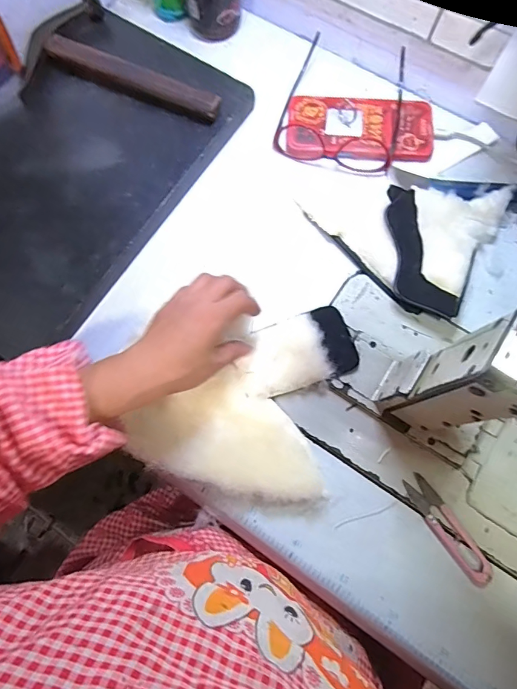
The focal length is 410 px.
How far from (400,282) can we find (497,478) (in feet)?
0.676

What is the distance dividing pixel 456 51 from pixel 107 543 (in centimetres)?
65.3

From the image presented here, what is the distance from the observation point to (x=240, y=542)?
0.393m

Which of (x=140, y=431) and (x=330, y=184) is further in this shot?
(x=330, y=184)

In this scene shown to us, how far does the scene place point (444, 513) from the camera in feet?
1.240

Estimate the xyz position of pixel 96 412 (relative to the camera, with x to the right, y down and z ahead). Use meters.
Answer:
(-0.122, 0.050, 0.294)

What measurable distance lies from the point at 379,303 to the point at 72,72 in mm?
427

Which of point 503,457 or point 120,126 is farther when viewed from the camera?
point 120,126

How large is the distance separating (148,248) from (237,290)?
0.147 m

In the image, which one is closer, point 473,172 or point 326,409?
point 326,409

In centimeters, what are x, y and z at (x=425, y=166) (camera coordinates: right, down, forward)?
(18.4, -19.9, 47.8)

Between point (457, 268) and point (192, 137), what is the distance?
12.12 inches

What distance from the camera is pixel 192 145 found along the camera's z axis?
0.443 meters

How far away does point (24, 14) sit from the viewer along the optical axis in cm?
44.0

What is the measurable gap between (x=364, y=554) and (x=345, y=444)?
0.318 feet

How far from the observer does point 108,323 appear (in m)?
0.425

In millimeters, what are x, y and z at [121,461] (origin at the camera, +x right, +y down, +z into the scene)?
(-383, 320, 1092)

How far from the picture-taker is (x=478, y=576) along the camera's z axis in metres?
0.364

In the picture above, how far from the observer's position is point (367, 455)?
39.1cm

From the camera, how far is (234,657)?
0.181m

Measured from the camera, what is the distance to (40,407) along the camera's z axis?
27.3 centimetres
